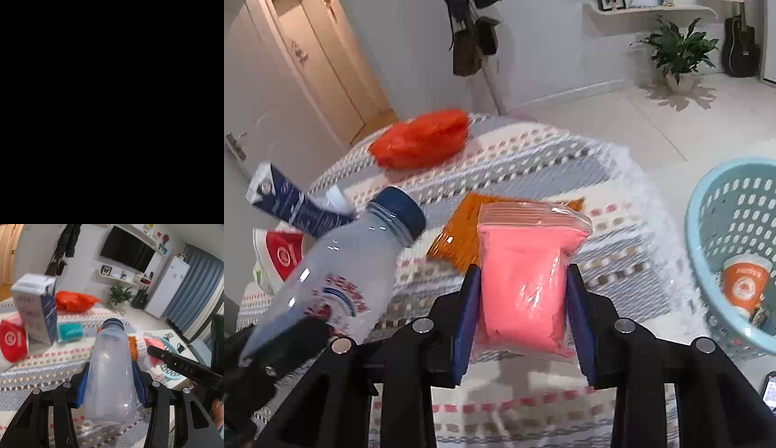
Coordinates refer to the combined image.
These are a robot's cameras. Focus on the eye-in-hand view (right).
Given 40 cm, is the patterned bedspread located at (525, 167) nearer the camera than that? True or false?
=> true
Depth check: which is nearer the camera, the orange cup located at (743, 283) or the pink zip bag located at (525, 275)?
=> the pink zip bag
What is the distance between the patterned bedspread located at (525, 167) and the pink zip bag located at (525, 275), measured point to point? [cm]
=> 17 cm
